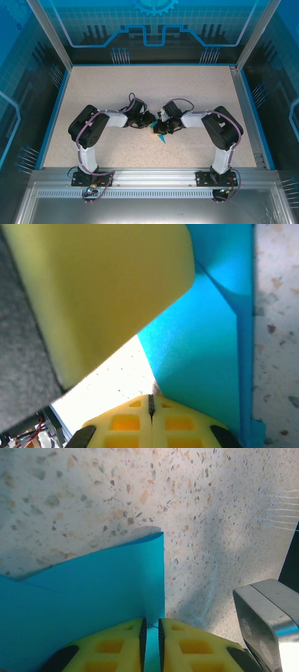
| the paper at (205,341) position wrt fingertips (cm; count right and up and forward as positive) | [1.6, 4.5, -1.6] |
